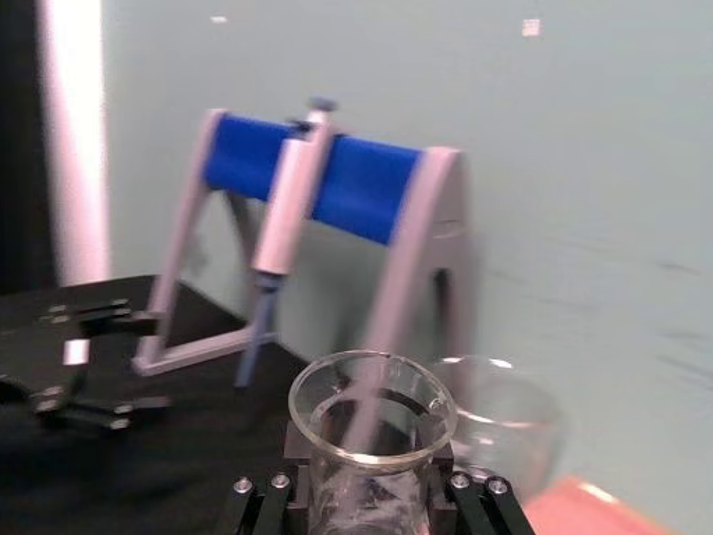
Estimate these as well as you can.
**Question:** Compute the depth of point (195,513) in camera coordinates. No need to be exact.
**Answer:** 40 centimetres

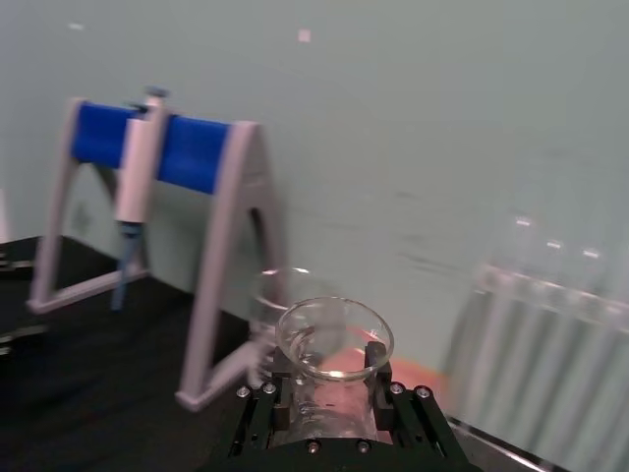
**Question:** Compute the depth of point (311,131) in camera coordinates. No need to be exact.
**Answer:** 42 centimetres

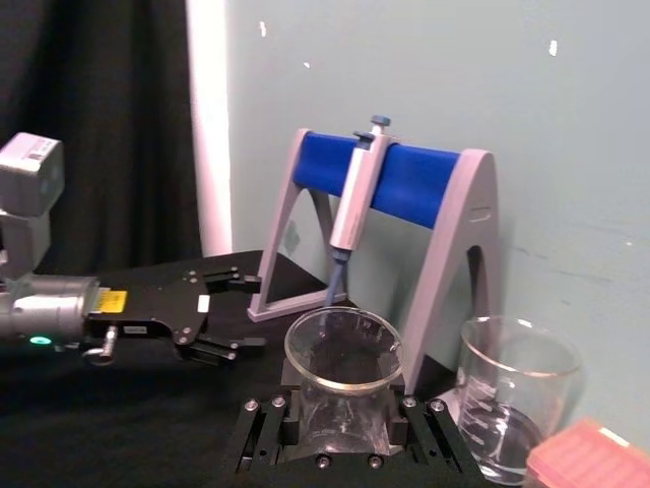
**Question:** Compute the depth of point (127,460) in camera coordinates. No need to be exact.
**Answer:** 35 centimetres

